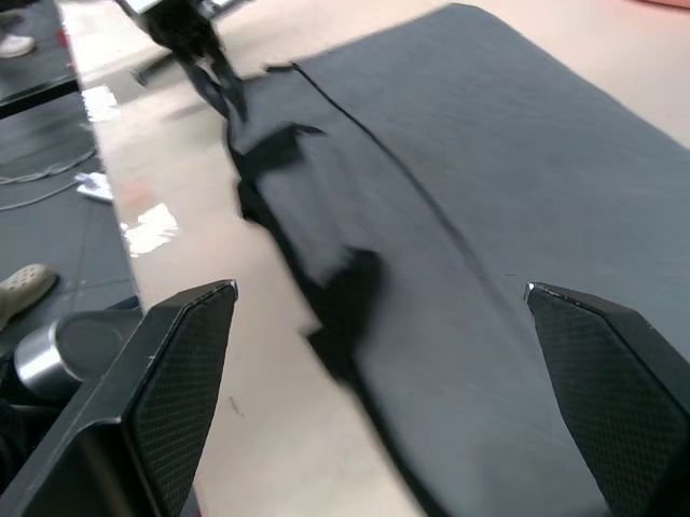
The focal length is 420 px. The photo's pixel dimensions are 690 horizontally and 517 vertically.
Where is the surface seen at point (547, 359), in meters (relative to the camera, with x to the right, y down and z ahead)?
(0.046, 0.023, 0.096)

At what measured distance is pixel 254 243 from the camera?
0.913 feet

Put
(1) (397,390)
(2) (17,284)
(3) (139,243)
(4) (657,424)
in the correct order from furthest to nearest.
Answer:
(2) (17,284) > (3) (139,243) > (1) (397,390) > (4) (657,424)

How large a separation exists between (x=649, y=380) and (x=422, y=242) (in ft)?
0.635

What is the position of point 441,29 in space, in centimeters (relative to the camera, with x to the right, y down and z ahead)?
(9.4, -22.3, 40.8)

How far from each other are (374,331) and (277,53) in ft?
1.002

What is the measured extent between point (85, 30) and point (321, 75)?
0.316 meters

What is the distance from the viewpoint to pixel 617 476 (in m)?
0.070

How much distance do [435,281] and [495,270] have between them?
1.32 inches

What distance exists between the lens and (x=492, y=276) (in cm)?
23.2

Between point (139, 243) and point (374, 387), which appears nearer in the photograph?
point (374, 387)

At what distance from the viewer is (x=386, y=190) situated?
0.933 ft

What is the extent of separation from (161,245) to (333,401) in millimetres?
164

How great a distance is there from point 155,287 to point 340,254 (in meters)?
0.119

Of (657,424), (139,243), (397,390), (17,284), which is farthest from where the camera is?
(17,284)

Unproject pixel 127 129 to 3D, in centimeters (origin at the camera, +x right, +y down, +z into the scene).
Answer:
(-18.9, -11.2, 36.7)

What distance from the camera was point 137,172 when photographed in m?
0.334

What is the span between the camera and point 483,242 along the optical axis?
0.811ft

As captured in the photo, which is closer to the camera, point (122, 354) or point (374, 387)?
point (122, 354)

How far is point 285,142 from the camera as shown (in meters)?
0.323

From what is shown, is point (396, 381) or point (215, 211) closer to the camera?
point (396, 381)

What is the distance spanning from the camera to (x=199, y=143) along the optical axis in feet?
1.132

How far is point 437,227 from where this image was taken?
259mm
